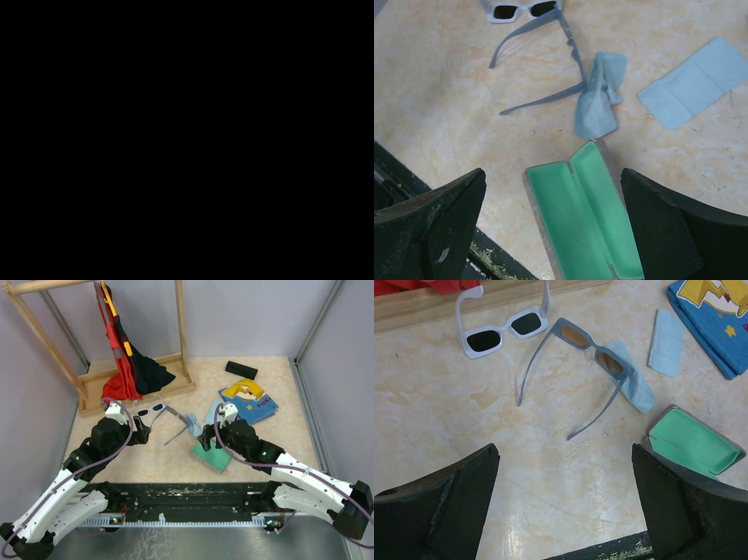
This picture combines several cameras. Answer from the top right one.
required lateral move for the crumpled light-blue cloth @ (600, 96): right
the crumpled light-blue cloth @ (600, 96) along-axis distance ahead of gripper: 164 millimetres
